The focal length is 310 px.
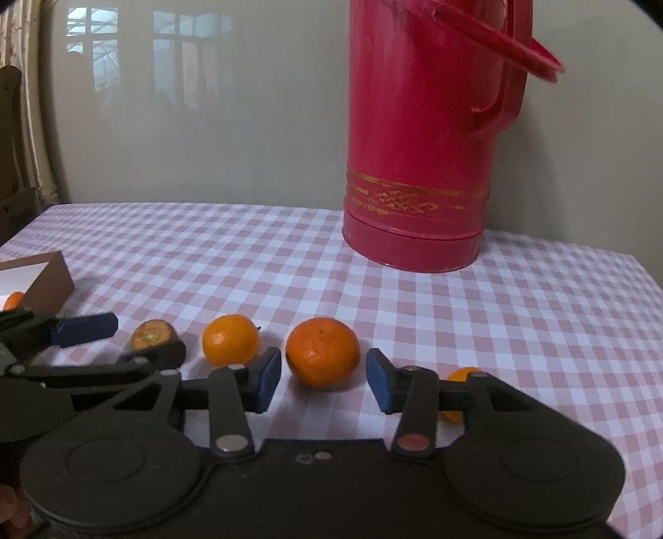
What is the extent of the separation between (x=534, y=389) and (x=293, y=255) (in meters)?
0.23

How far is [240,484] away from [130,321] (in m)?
0.22

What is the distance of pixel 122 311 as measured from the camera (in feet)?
0.73

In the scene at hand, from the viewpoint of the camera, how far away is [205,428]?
0.14 metres

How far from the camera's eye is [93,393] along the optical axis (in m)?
0.09

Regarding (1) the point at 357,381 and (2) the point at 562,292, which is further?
(2) the point at 562,292

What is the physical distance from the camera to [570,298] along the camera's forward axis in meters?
0.23

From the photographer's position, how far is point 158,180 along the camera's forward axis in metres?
0.46

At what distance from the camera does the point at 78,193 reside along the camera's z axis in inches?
20.46

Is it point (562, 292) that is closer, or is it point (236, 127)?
point (562, 292)

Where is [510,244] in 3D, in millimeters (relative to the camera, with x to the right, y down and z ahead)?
(220, -43, 316)

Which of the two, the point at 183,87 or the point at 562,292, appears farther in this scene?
the point at 183,87

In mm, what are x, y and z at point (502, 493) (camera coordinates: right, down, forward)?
(31, 37, 37)

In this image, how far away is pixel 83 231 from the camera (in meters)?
0.36

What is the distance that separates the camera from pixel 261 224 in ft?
1.16

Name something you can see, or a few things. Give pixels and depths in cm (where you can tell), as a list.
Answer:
- larger tangerine (322, 352): 15.3 cm
- carrot stub (156, 340)
- smaller tangerine (230, 339): 16.9 cm

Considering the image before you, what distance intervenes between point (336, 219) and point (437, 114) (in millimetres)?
186

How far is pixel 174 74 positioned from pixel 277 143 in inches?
8.25
